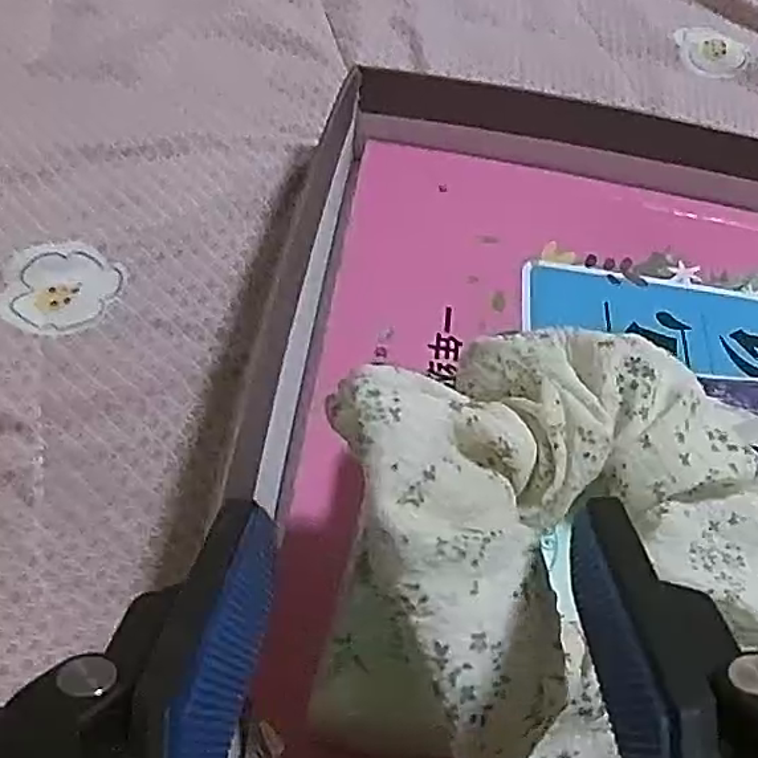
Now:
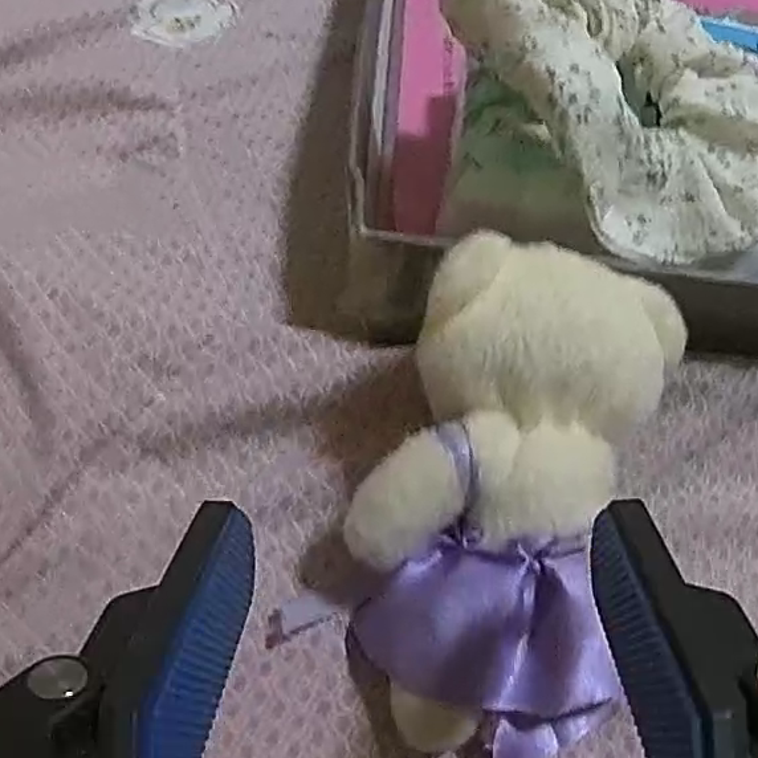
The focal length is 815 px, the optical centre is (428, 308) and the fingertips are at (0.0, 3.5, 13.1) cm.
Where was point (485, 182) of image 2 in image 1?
[364, 687]
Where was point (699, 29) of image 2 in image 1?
[698, 420]
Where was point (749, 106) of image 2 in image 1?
[748, 561]
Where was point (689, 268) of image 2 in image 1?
out of view
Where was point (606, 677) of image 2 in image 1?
out of view
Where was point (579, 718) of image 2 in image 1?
out of view
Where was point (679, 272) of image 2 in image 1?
out of view
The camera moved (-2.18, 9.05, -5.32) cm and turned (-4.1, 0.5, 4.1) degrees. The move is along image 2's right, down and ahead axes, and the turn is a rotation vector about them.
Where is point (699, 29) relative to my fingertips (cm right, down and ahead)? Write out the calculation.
Match in image 1: (698, 420)
Lens distortion: too large to triangulate
Depth by eye ~ 21.8 cm
Right of the camera ~ 7.9 cm
Down from the camera ~ -8.1 cm
From the fingertips = (right, down, depth) - fingertips = (7.9, -8.1, 21.8) - (0.0, 3.5, 13.1) = (7.9, -11.6, 8.7) cm
Would closing now pinch that exact spot? no
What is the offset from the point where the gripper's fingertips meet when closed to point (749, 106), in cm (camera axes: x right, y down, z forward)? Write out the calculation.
Match in image 1: (748, 561)
Lens distortion: too large to triangulate
Depth by eye ~ 20.7 cm
Right of the camera ~ 8.8 cm
Down from the camera ~ -5.5 cm
From the fingertips = (right, down, depth) - fingertips = (8.8, -5.5, 20.7) - (0.0, 3.5, 13.1) = (8.8, -9.0, 7.6) cm
Would closing now pinch that exact spot? no
